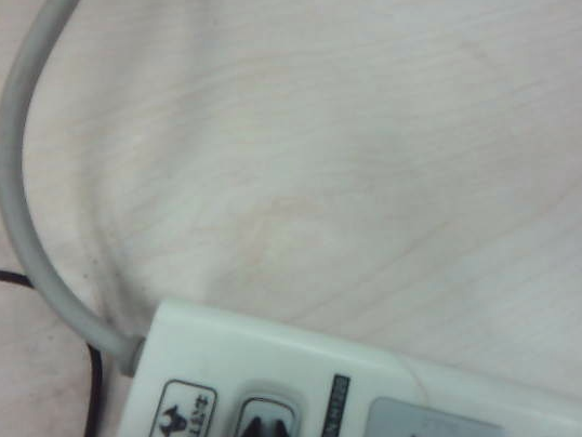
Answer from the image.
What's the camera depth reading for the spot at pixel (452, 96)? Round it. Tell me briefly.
The camera is 18 centimetres from the spot at pixel (452, 96).
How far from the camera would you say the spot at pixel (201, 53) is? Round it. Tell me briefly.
Its depth is about 18 centimetres.
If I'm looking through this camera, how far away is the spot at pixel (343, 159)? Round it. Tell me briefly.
I'd estimate 17 centimetres.
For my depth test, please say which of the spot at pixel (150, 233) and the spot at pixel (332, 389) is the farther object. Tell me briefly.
The spot at pixel (150, 233) is the farther one.
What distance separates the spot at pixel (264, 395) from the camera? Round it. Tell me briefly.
Its depth is about 10 centimetres.
